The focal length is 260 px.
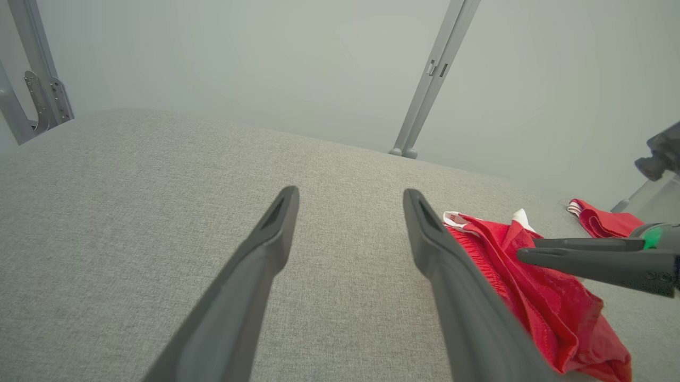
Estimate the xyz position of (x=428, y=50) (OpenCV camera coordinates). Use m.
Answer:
(0.218, -0.323, 0.628)

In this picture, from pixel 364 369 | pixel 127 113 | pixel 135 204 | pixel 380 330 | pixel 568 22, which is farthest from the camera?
pixel 568 22

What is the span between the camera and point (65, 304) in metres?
0.166

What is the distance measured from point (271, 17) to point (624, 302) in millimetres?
780

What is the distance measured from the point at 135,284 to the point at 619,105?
1.154 m

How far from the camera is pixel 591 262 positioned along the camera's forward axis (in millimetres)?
153

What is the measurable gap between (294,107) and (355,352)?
2.054 ft

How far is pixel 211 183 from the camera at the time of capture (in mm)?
287

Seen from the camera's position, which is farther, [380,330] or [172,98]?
[172,98]

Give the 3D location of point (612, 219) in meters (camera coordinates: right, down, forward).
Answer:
(0.449, 0.062, 0.404)

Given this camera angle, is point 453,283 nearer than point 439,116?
Yes

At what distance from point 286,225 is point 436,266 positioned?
4.8cm

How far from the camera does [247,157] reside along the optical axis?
343 millimetres

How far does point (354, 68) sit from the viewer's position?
2.130 feet

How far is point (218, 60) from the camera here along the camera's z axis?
63.2 centimetres

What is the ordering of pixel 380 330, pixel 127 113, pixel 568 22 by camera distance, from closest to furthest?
pixel 380 330 → pixel 127 113 → pixel 568 22

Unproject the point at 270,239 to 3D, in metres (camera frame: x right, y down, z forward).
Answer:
(-0.021, 0.017, 0.078)

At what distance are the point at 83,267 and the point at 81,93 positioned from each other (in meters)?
0.762

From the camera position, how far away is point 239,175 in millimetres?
308

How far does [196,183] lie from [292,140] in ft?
0.581

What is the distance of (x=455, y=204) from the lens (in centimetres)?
36.6

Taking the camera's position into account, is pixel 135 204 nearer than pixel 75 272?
No

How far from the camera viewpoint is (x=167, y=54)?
2.036 ft
